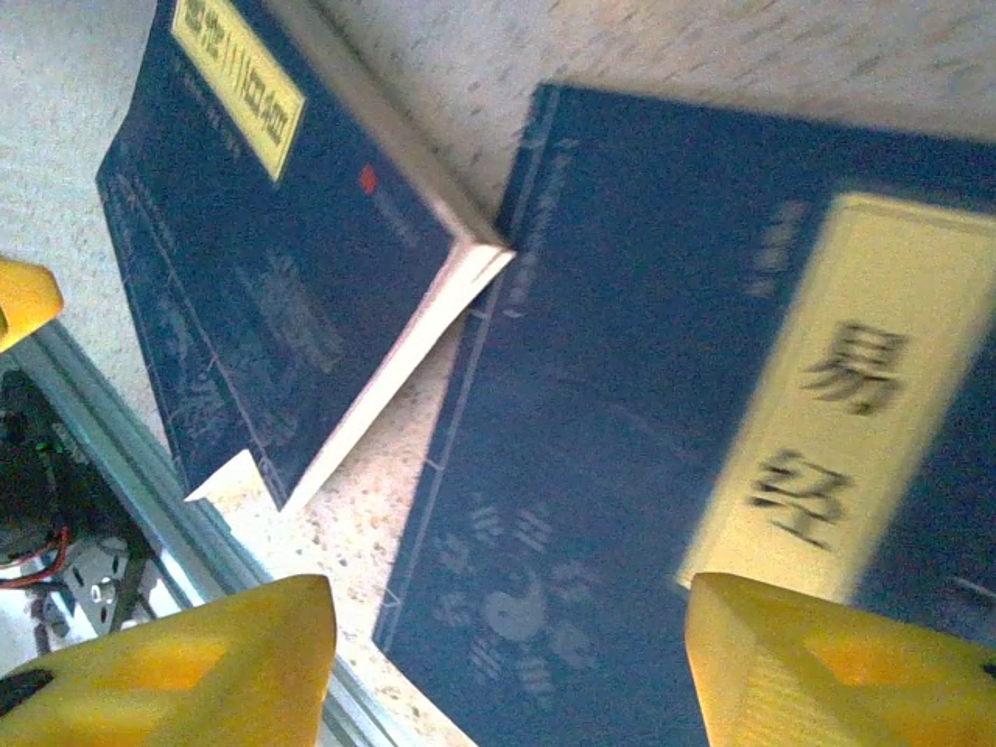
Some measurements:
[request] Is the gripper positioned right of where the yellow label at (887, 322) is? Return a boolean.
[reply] false
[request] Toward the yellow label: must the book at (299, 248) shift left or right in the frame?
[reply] right
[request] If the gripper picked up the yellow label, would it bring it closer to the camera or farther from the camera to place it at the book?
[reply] farther
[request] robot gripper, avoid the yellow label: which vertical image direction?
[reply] down
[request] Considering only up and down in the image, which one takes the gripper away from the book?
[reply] down
